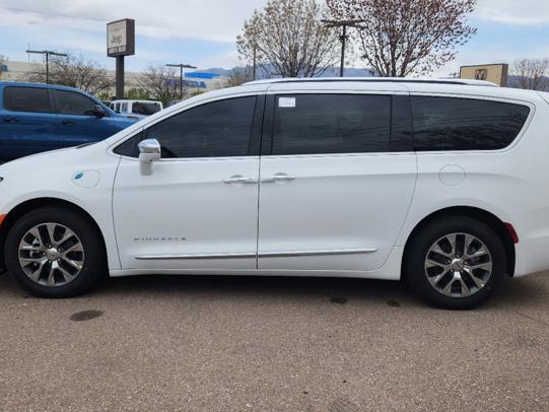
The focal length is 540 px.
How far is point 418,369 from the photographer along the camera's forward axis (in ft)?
10.8

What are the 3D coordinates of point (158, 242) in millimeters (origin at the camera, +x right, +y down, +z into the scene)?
(-908, 282, 4248)

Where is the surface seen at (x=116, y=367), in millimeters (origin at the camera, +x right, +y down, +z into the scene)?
(-938, 958, 3218)

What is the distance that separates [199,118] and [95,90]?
194ft

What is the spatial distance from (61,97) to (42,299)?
760cm

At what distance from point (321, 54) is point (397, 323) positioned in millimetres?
29886

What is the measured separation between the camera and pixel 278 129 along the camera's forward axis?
14.0ft

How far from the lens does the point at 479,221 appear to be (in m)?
4.20

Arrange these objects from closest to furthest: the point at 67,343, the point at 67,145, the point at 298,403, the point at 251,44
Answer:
the point at 298,403, the point at 67,343, the point at 67,145, the point at 251,44

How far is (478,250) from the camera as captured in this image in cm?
419

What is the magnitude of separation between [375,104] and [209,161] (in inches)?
54.5

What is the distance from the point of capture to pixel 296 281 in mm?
4961

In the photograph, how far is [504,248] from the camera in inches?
168

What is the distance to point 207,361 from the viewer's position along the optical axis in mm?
3312

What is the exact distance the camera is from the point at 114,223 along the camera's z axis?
4.23 metres

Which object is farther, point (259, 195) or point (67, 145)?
point (67, 145)

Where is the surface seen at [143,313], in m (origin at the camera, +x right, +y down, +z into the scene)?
(-0.99, 0.81, 4.08)

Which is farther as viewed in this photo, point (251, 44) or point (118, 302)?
point (251, 44)

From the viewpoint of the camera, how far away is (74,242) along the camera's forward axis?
430cm

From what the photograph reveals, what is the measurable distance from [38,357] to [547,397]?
9.73 feet

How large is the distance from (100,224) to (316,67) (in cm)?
2984

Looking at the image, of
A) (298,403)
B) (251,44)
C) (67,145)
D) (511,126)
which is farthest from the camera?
(251,44)
